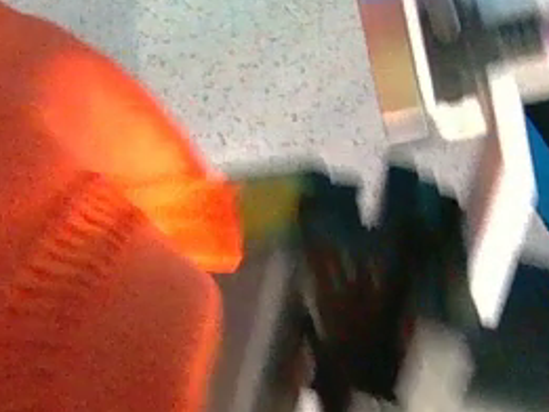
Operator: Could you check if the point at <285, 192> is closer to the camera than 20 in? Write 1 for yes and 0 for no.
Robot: 1
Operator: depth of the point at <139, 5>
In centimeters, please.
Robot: I'd say 44.0 cm.
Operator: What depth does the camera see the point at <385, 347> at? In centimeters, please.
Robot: Somewhere near 19.3 cm.
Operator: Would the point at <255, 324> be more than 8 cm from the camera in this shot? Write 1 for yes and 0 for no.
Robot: 1
